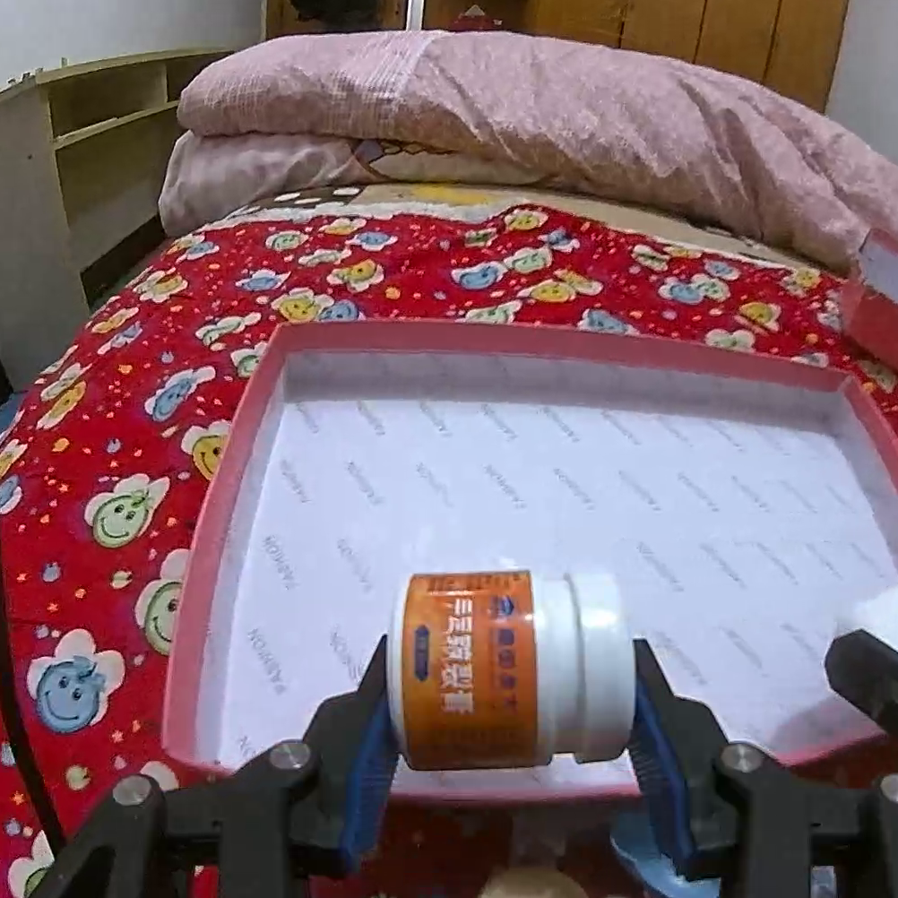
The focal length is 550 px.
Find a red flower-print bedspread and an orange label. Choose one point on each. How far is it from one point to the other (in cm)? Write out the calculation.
Red flower-print bedspread: at (112, 454), depth: about 19.8 cm
Orange label: at (505, 668), depth: about 9.0 cm
Gap in the image plane: about 18.4 cm
Depth gap = 19.8 - 9.0 = 10.8 cm
Total distance = sqrt(gap in the image plane^2 + depth gap^2) = sqrt(18.4^2 + 10.8^2) = 21.3 cm
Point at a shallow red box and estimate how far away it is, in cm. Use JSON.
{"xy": [224, 471], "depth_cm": 16.1}
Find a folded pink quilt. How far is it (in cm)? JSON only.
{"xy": [532, 105], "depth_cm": 53.0}
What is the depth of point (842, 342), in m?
0.375
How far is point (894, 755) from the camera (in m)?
0.159
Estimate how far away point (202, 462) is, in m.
0.194
